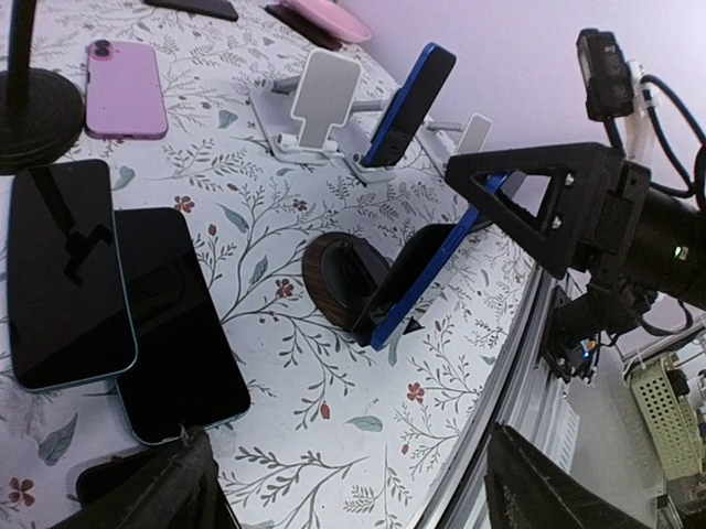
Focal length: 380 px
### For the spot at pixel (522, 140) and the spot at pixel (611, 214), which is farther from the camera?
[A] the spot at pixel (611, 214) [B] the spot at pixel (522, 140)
B

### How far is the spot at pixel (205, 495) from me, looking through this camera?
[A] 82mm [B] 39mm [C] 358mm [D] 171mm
A

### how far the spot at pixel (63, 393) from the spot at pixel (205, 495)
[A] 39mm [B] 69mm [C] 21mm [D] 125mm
D

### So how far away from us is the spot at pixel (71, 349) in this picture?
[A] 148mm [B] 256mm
A

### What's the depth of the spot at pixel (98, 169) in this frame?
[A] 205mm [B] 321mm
A

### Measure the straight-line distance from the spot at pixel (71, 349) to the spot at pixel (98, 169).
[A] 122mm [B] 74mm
A

